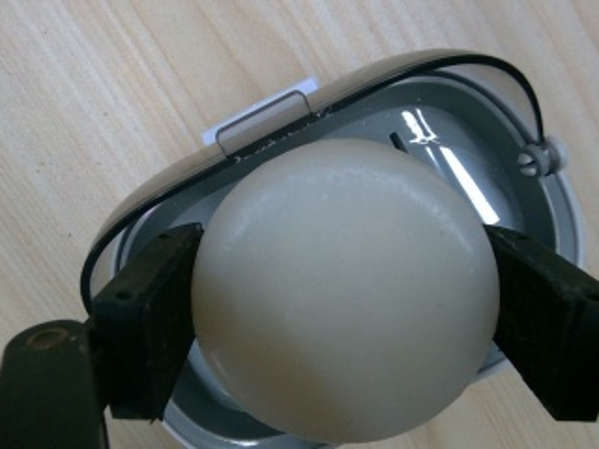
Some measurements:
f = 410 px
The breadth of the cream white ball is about 61 mm.
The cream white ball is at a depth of 77 mm.
